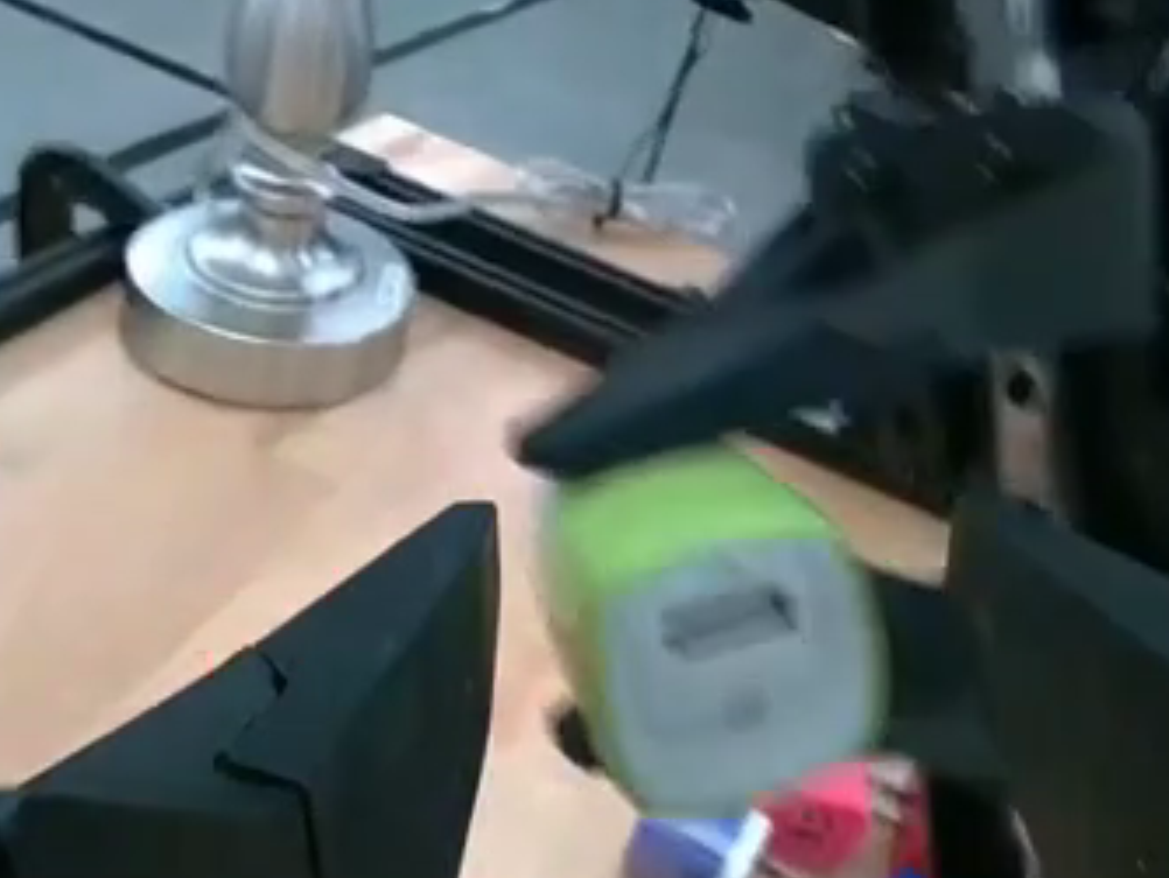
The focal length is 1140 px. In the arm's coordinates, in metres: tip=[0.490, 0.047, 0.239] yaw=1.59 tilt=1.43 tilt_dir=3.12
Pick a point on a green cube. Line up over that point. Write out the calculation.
Green cube: at (708, 617)
Where the gripper would land: (719, 538)
Offset right in the picture ≈ 0.000 m
Offset up in the picture ≈ -0.007 m
Picture right, in the arm's axes = (cos(yaw), sin(yaw)) = (cos(1.59), sin(1.59)) = (-0.019, 1.000)
Picture up, in the arm's axes = (-sin(yaw), cos(yaw)) = (-1.000, -0.019)
Move = offset right * picture right + offset up * picture up = 0.000 * (-0.019, 1.000) + (-0.007) * (-1.000, -0.019) = (0.007, 0.000) m
Goal = tip + move = (0.490, 0.047) + (0.007, 0.000) = (0.497, 0.047) m
Distance to move = sqrt(0.007^2 + 0.000^2) = 0.007 m
Lined up already (within 0.02 m)? 0.007 < 0.02, so yes
